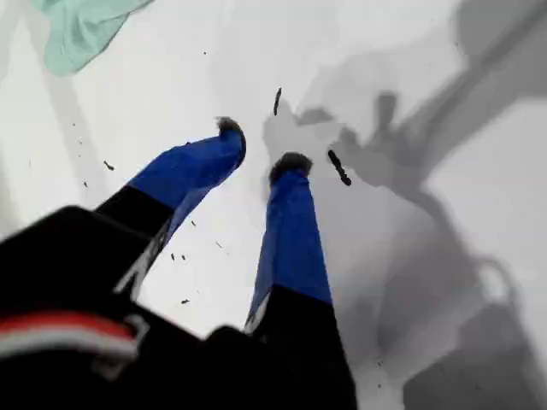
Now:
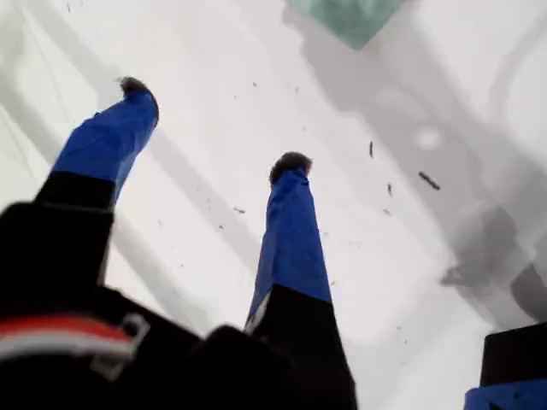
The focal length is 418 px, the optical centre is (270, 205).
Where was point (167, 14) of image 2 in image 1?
out of view
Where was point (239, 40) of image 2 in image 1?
out of view
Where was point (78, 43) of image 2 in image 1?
out of view
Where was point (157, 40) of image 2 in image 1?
out of view
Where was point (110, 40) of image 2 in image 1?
out of view
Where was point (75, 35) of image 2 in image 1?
out of view
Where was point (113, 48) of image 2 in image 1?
out of view
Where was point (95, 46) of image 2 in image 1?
out of view
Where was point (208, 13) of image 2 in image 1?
out of view
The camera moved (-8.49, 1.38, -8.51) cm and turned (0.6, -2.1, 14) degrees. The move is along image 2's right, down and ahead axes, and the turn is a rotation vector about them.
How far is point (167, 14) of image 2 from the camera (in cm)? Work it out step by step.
Match in image 1: out of view, so can't triangulate
Depth by eye ≈ 33.9 cm
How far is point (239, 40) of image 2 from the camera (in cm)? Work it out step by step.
Match in image 1: out of view, so can't triangulate
Depth by eye ≈ 30.0 cm
